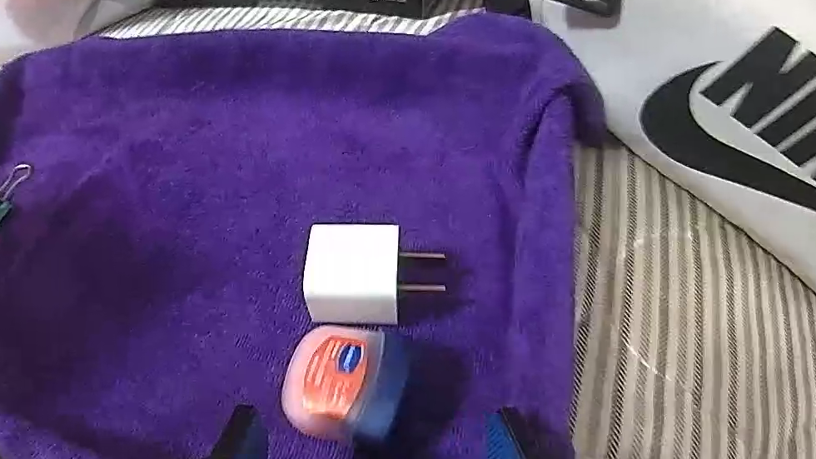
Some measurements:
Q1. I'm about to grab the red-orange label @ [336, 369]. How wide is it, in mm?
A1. 18

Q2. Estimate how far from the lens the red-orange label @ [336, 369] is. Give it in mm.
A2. 142

